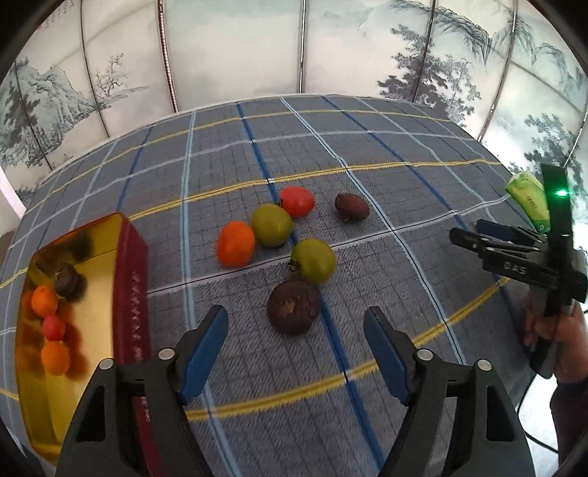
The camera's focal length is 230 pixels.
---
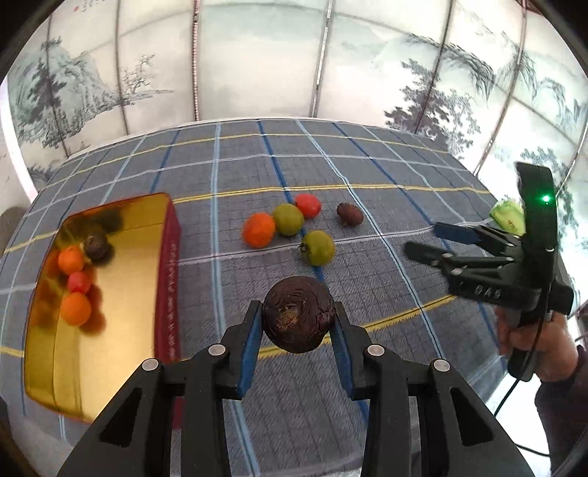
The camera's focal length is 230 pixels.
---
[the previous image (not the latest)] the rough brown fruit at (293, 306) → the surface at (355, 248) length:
9.1 centimetres
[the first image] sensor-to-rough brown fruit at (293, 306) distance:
14.7 centimetres
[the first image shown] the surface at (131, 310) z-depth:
13.2 centimetres
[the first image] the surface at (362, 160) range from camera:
29.5 centimetres
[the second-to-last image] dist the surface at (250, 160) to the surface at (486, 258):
29.5 centimetres
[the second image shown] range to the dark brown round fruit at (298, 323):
9.4 centimetres
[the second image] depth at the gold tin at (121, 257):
20.8 centimetres
